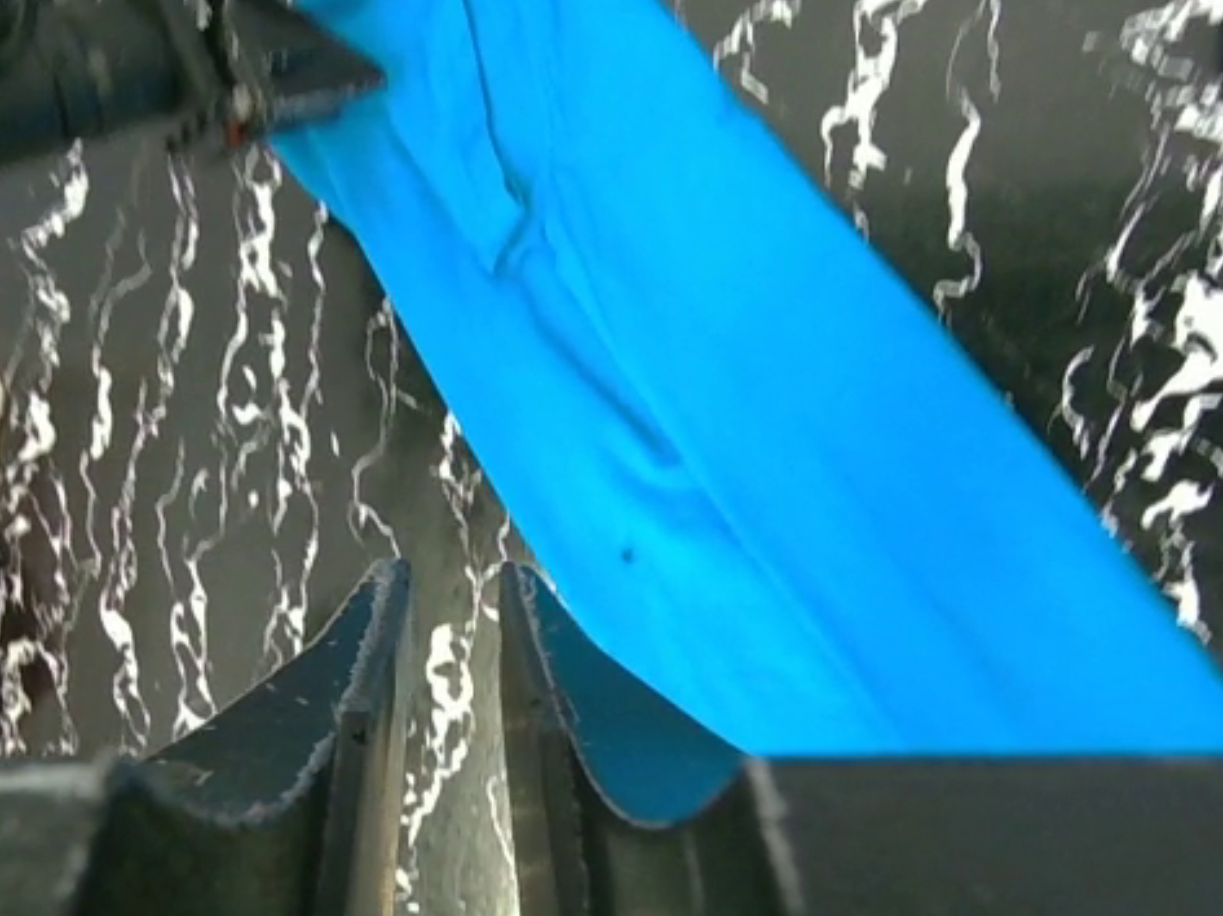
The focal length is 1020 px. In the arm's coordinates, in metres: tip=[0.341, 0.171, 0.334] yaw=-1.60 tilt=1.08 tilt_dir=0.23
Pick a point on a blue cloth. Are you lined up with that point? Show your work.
Blue cloth: pixel (771, 485)
Spot straight below the gripper: (786, 601)
Error right in the image ~ -0.003 m
Error up in the image ~ 0.050 m
Image right, in the arm's axes = (cos(yaw), sin(yaw)) = (cos(-1.60), sin(-1.60)) = (-0.029, -1.000)
Image up, in the arm's axes = (-sin(yaw), cos(yaw)) = (1.000, -0.029)
Move = error right * image right + error up * image up = -0.003 * (-0.029, -1.000) + 0.050 * (1.000, -0.029) = (0.050, 0.002) m
Target = tip + move = (0.341, 0.171) + (0.050, 0.002) = (0.391, 0.173) m
Distance to move = sqrt(0.050**2 + 0.002**2) = 0.050 m
Lined up (within 0.02 m)? 0.050 >= 0.02, so no
